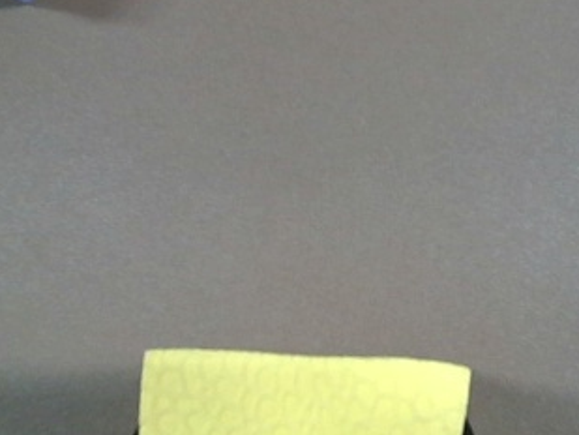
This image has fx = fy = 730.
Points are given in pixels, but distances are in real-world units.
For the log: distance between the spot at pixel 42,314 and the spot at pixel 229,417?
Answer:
The distance is about 106 mm.
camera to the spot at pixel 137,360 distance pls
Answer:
Approximately 209 mm.
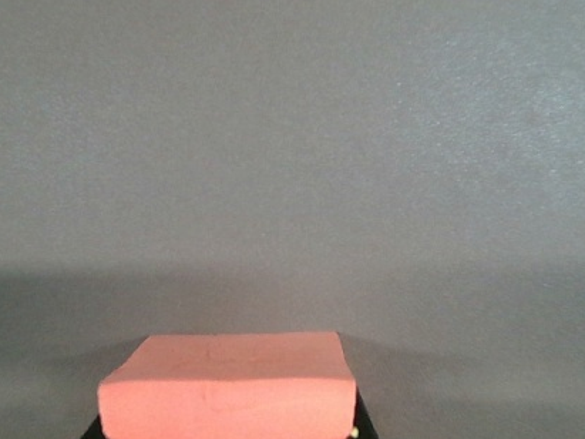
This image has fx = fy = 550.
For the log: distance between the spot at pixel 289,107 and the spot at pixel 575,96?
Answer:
The distance is about 94 mm.
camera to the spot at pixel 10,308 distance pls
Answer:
Approximately 184 mm.
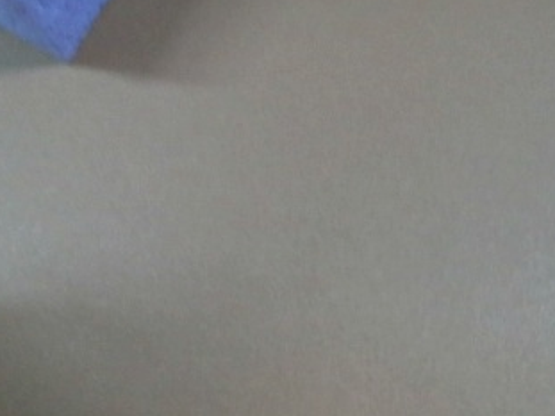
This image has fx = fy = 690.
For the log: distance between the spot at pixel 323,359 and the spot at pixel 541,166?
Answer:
The distance is about 85 mm.
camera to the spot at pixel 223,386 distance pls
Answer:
Approximately 192 mm.
